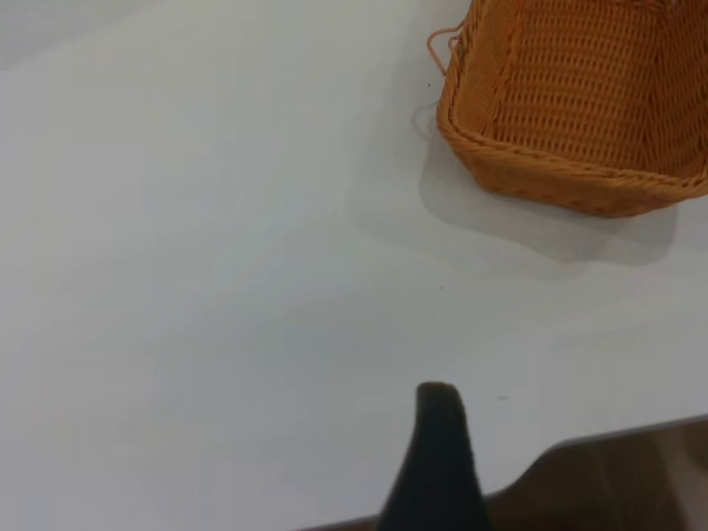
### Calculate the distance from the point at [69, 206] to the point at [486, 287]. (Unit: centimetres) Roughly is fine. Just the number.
34

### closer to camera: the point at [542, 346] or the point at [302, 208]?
point at [542, 346]

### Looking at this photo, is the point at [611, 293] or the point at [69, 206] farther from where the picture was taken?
point at [69, 206]

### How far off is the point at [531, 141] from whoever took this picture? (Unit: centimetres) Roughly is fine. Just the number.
55

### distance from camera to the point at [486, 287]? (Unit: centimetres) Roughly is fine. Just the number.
49

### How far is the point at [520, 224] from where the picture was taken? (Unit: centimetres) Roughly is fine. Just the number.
52

